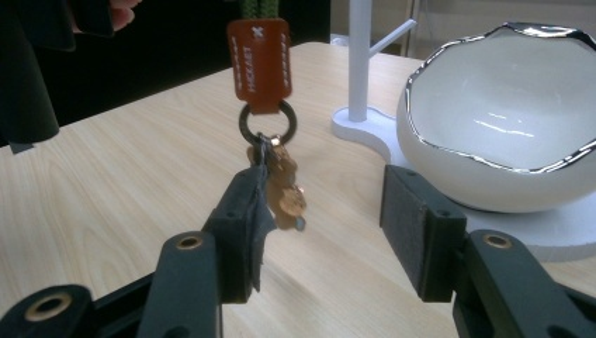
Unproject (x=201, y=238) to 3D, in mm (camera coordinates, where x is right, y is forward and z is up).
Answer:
(-22, 69, -16)

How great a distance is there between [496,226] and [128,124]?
41.6 centimetres

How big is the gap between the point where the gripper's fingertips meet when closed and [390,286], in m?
0.113

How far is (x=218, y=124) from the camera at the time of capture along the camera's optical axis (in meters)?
0.382

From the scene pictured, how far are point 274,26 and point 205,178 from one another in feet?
0.667

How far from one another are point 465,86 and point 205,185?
238 millimetres

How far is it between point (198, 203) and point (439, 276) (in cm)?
22.7

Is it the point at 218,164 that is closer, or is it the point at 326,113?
the point at 218,164

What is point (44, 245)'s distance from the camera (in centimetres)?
23.8

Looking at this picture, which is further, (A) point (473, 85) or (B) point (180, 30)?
(B) point (180, 30)

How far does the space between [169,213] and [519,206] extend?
0.832 feet

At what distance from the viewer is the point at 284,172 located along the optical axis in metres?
0.157

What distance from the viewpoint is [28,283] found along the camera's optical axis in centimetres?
21.1

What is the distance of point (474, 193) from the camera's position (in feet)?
0.602

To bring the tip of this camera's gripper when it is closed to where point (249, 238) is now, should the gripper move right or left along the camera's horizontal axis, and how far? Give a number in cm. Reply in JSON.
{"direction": "left", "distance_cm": 2.1}

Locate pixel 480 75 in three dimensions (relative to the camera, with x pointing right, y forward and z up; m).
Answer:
(0.144, 0.240, 0.074)

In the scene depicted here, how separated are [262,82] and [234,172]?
0.593 feet

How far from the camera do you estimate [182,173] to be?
0.303 meters

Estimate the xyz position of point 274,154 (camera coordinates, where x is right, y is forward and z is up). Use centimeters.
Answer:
(-1.1, 15.0, 0.7)

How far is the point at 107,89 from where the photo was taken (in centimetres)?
57.6

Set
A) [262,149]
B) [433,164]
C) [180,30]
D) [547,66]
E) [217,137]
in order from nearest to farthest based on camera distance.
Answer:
[262,149] < [433,164] < [547,66] < [217,137] < [180,30]

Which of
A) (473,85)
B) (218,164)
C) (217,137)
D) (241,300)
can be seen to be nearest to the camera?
(241,300)

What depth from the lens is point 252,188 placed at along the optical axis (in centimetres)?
8.8

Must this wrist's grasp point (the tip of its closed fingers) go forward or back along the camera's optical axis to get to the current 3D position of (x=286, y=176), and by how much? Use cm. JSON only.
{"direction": "forward", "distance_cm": 4.6}

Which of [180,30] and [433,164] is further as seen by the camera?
[180,30]

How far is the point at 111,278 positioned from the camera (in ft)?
0.690

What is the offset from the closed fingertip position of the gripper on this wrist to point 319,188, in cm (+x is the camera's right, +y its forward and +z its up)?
(1.1, 15.8, -1.0)
